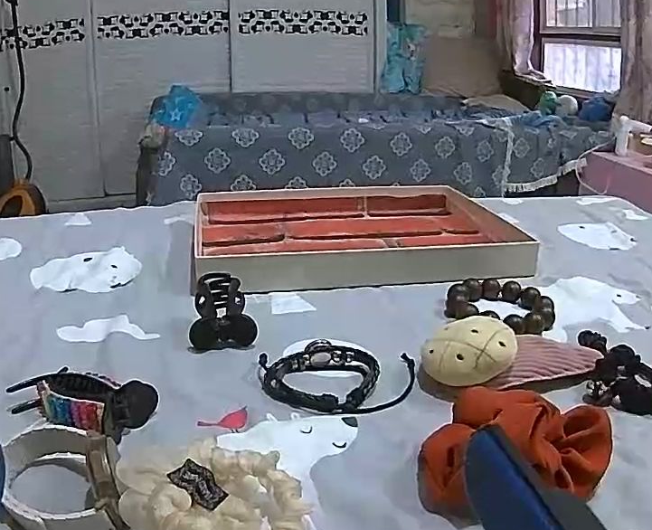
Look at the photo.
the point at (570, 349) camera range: 35.6cm
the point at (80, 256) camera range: 54.8cm
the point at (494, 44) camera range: 388.3cm
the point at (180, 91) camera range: 320.7cm
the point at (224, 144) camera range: 177.0cm
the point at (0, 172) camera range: 301.4cm
